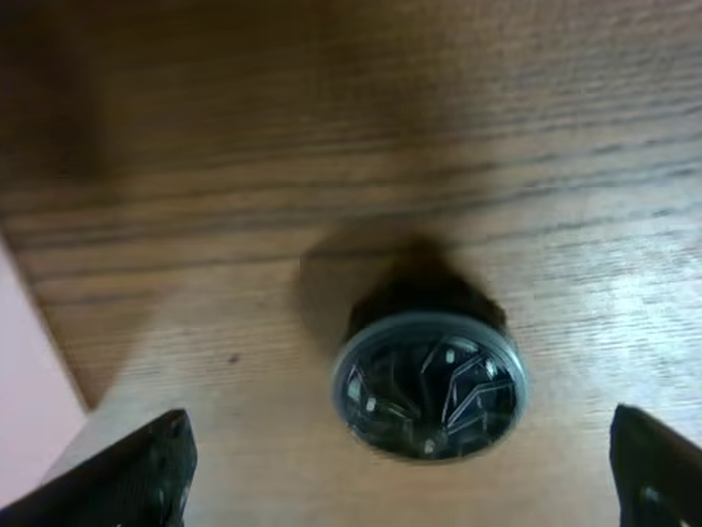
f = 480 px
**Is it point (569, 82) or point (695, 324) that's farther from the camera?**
point (695, 324)

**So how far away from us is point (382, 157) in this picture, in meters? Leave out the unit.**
0.121

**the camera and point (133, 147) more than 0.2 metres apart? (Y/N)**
N

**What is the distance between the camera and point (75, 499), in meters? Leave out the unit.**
0.068

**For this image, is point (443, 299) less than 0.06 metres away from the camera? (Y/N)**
N

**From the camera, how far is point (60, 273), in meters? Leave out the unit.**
0.149

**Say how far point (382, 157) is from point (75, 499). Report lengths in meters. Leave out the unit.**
0.092

